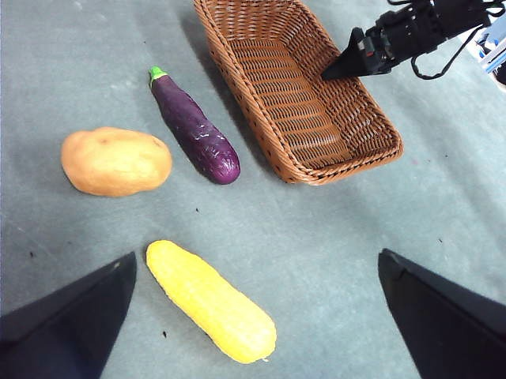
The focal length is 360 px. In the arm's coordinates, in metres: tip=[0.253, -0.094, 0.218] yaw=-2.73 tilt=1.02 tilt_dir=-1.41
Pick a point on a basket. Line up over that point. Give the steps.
Basket: pixel (340, 169)
Where the gripper would land: (163, 360)
Error right in the image: about 0.148 m
Error up in the image: about 0.185 m
Image right, in the arm's axes = (cos(yaw), sin(yaw)) = (cos(-2.73), sin(-2.73)) = (-0.916, -0.400)
Image up, in the arm's axes = (-sin(yaw), cos(yaw)) = (0.400, -0.916)
Move = error right * image right + error up * image up = 0.148 * (-0.916, -0.400) + 0.185 * (0.400, -0.916) = (-0.062, -0.229) m
Target = tip + move = (0.253, -0.094) + (-0.062, -0.229) = (0.191, -0.323) m
Length of the move = sqrt((-0.062)^2 + (-0.229)^2) = 0.237 m
Lined up before the move (within 0.02 m)? 0.237 >= 0.02, so no
